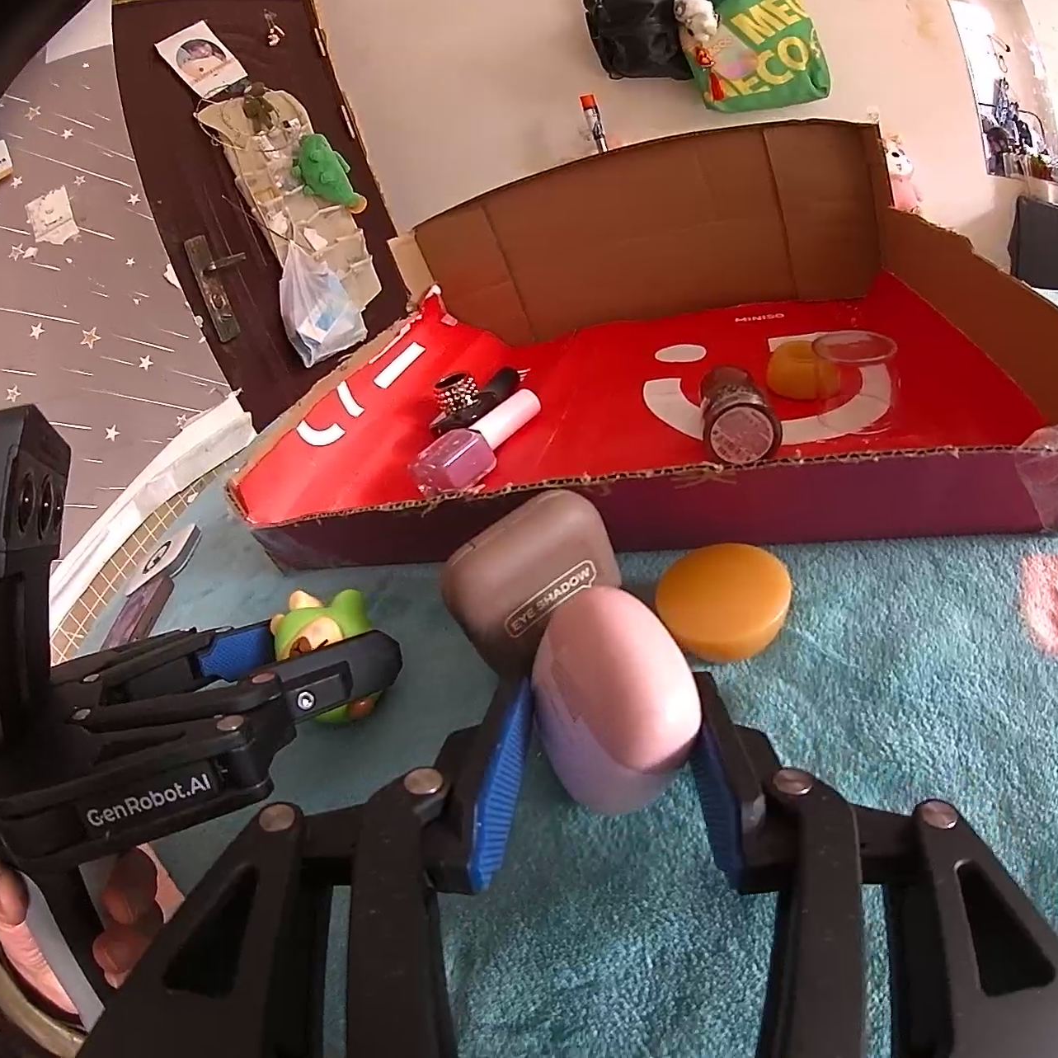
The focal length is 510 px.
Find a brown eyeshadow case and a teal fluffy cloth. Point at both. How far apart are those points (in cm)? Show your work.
Brown eyeshadow case: pixel (504, 583), depth ≈ 12.6 cm
Teal fluffy cloth: pixel (939, 642), depth ≈ 11.6 cm
Offset across the image ≈ 11.9 cm
Depth offset = 12.6 − 11.6 = 1.0 cm
Distance = √(offset across the image² + depth offset²) = √(11.9² + 1.0²) = 11.9 cm
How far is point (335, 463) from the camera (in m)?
0.267
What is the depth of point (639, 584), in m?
0.168
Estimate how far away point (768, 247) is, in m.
0.294
